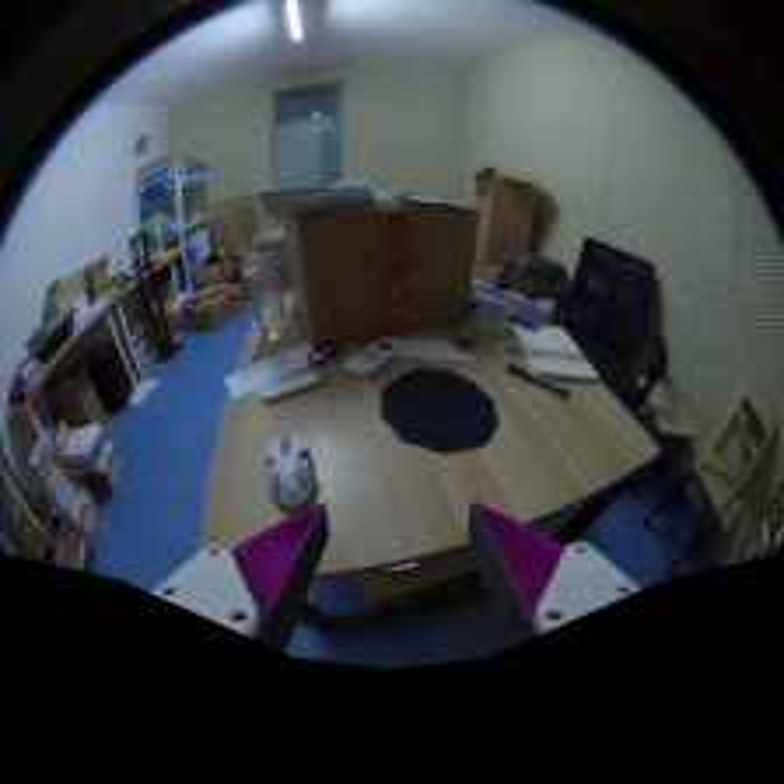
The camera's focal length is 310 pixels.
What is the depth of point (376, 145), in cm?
277.8
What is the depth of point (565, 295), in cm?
136.9
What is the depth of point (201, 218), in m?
2.608
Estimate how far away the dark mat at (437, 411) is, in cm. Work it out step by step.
Real size: about 19.7 cm
Endpoints: (383, 411), (495, 411)
Size in the image = 495 - 383 = 112 px
Distance from the camera = focal length * real size / size in the image = 310 * 19.7 / 112 = 54.5 cm
